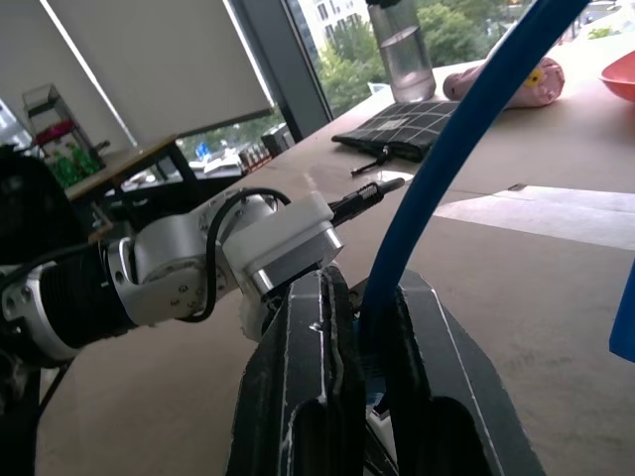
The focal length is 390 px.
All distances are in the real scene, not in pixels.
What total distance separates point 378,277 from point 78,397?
1.140 ft

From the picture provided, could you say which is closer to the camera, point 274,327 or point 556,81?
point 274,327

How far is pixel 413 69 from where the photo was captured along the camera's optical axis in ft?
1.82

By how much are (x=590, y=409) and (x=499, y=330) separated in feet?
0.19

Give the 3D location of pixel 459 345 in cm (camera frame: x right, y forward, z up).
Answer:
(2.5, 6.6, -1.8)

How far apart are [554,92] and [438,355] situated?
455 mm

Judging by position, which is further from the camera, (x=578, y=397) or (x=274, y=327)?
(x=578, y=397)

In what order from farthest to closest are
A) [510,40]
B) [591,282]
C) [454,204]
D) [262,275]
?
1. [454,204]
2. [591,282]
3. [262,275]
4. [510,40]

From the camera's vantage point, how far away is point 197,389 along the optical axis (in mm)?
274

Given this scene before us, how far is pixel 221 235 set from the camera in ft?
0.78

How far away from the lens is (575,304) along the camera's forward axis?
211 millimetres

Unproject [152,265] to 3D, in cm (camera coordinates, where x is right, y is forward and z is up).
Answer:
(-9.5, 23.3, -1.6)

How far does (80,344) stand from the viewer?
0.795ft

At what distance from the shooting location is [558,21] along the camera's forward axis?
55 mm

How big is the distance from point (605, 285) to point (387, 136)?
32.0 centimetres

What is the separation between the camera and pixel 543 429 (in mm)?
171

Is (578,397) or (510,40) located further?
(578,397)

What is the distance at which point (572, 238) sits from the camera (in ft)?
0.80

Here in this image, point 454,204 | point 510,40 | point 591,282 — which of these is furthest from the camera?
point 454,204

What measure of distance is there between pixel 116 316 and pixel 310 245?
143 millimetres

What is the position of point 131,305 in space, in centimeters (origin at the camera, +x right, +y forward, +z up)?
(-11.1, 23.9, -4.1)

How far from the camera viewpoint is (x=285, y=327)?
0.225ft

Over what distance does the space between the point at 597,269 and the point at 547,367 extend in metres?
0.07
